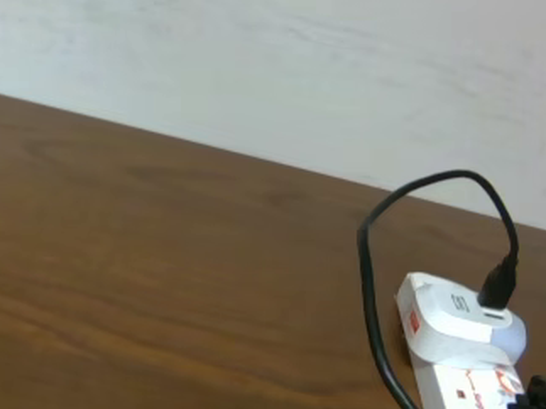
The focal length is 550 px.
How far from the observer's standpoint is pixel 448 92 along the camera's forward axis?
592 millimetres

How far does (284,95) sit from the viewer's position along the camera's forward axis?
600 millimetres

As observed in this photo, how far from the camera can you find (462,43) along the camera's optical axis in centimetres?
57.0

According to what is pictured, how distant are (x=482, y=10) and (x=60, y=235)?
1.461ft

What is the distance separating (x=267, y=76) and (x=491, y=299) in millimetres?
342

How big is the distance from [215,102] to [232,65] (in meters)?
0.045

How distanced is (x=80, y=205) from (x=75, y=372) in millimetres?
182

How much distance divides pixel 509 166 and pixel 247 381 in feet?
1.439

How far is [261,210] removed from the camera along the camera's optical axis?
1.655 ft

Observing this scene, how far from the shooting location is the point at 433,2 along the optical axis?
1.815ft

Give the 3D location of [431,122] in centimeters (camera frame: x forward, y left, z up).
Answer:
(60.7, -16.8, 8.7)

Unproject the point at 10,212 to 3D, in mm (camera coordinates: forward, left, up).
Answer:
(409, 203, -6)

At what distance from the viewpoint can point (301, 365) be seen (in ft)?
1.114

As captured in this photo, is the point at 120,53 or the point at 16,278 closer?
the point at 16,278

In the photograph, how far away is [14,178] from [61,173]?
0.137 ft

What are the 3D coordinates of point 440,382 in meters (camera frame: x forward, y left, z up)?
(0.326, -0.098, -0.105)

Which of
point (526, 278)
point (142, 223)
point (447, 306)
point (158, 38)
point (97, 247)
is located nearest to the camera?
point (447, 306)

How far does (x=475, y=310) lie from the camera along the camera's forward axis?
344 mm

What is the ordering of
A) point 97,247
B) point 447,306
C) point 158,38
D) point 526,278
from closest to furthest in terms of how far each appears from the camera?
point 447,306 < point 97,247 < point 526,278 < point 158,38

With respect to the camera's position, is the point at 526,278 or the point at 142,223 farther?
the point at 526,278

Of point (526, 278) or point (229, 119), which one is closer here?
point (526, 278)

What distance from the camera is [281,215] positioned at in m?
0.504

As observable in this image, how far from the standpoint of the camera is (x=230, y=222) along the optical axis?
1.554 ft
